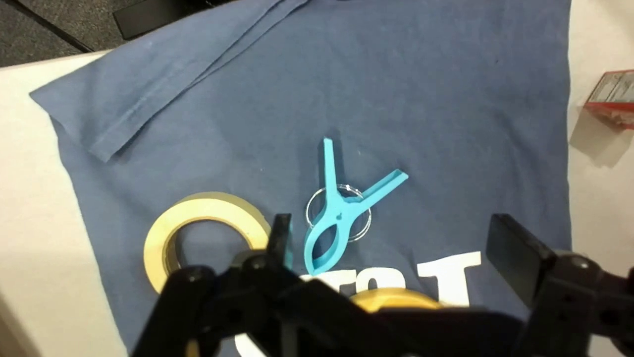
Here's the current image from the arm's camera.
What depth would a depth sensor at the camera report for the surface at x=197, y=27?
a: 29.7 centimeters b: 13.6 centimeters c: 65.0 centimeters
a: 29.7 centimeters
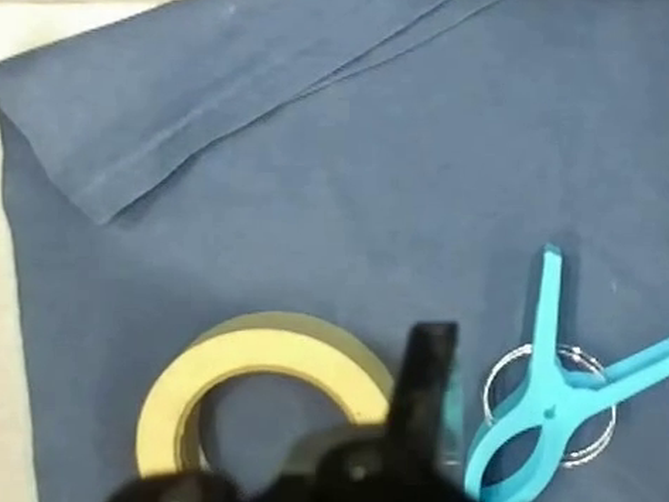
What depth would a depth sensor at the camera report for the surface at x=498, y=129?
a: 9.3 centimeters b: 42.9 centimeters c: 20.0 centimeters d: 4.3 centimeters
b: 42.9 centimeters
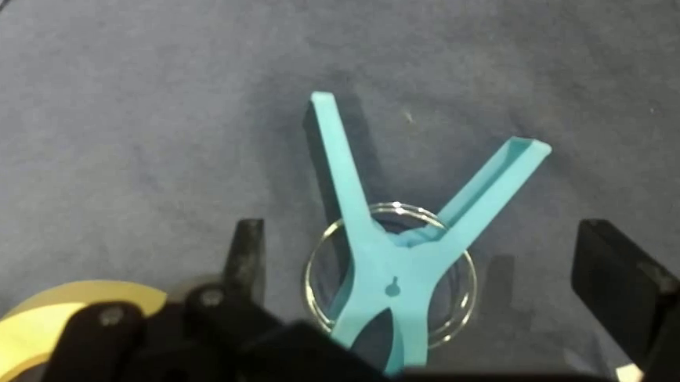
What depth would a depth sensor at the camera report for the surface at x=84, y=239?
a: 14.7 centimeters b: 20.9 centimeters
b: 20.9 centimeters
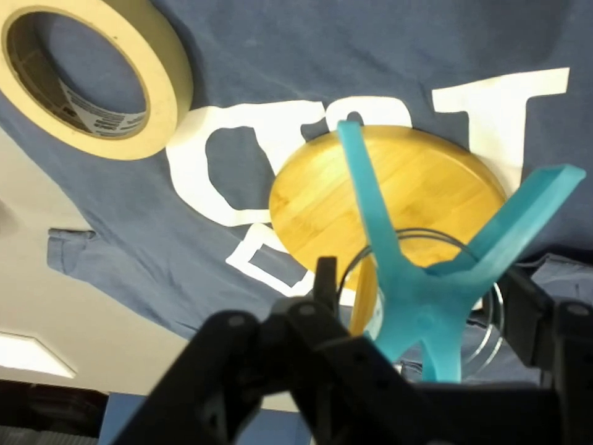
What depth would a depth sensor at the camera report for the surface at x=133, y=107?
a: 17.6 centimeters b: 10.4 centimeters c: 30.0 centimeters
c: 30.0 centimeters
